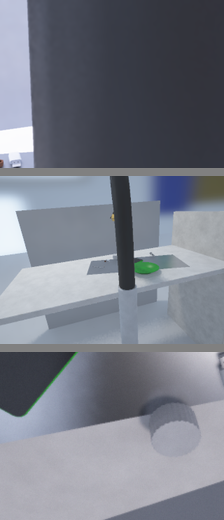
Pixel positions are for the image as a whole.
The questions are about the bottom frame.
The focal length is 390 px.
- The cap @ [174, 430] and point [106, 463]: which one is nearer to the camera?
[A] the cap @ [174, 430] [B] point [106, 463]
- [A]
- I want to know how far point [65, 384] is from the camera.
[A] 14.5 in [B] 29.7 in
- [A]
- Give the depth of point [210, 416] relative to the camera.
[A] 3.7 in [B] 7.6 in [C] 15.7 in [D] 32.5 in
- [C]
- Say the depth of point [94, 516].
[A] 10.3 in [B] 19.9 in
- [B]
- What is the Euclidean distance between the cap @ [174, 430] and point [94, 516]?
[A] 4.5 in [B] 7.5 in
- [B]
